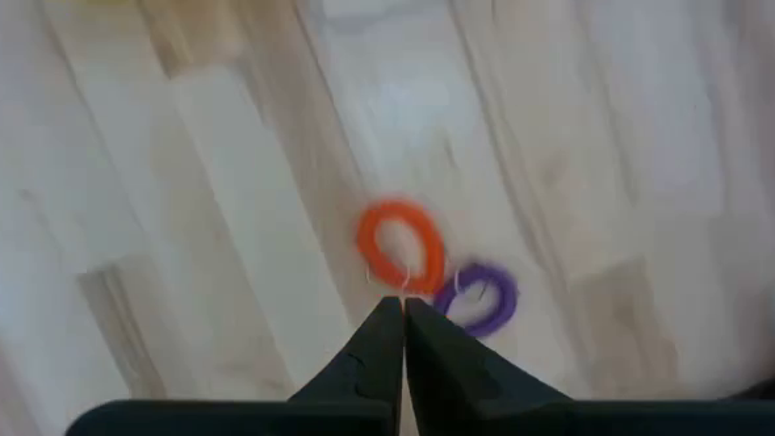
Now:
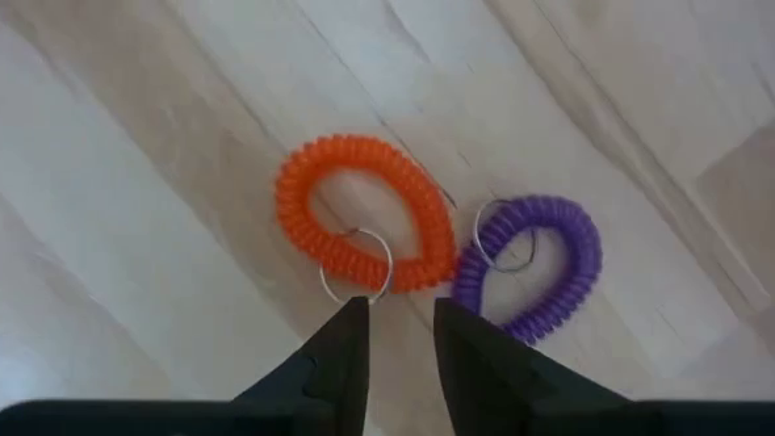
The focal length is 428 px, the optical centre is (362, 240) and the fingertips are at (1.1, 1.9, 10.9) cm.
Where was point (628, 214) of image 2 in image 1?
[536, 290]
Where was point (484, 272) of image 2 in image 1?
[453, 297]
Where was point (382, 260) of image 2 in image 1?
[404, 275]
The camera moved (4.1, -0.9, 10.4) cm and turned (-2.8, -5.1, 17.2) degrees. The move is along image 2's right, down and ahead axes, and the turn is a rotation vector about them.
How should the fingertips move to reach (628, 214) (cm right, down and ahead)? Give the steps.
Same point in image 1: (536, 290)
Lens distortion: small
Corrected for the turn = (536, 290) rotated by (2.8, 5.1, -17.2) degrees = (586, 209)
Disparity in x = 586 - 628 = -42 px
Pixels from centre = 586 - 362 = 224 px
Depth = (focal length * move right - pixels from centre * move ahead) / disparity = (428 * 4.1 - 224 * 10.4) / (-42) = (1754.8 - 2329.6) / (-42) = -574.8 / (-42) = 13.7 cm
Right of the camera = (x - centre x) * depth / focal length = (628 - 362) * 13.7 / 428 = 8.5 cm
Down from the camera = (y - centre y) * depth / focal length = (214 - 240) * 13.7 / 428 = -0.8 cm
Offset = (right, down, depth) - fingertips = (8.5, -0.8, 13.7) - (1.1, 1.9, 10.9) = (7.4, -2.7, 2.8) cm
If I closed now, would that point be between the fingertips? no
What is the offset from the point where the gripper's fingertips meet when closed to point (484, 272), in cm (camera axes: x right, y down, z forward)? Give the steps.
Same point in image 1: (453, 297)
Lens distortion: small
Corrected for the turn = (453, 297) rotated by (2.8, 5.1, -17.2) degrees = (503, 242)
Disparity in y = 242 - 272 = -30 px
Pixels from centre = 242 - 240 = 2 px
Depth = (focal length * move down - pixels from centre * move ahead) / disparity = (428 * (-0.9) - 2 * 10.4) / (-30) = (-385.2 - 20.8) / (-30) = -406 / (-30) = 13.5 cm
Right of the camera = (x - centre x) * depth / focal length = (484 - 362) * 13.5 / 428 = 3.8 cm
Down from the camera = (y - centre y) * depth / focal length = (272 - 240) * 13.5 / 428 = 1.0 cm
Offset = (right, down, depth) - fingertips = (3.8, 1.0, 13.5) - (1.1, 1.9, 10.9) = (2.7, -0.9, 2.6) cm
If I closed now, would that point be between the fingertips? no
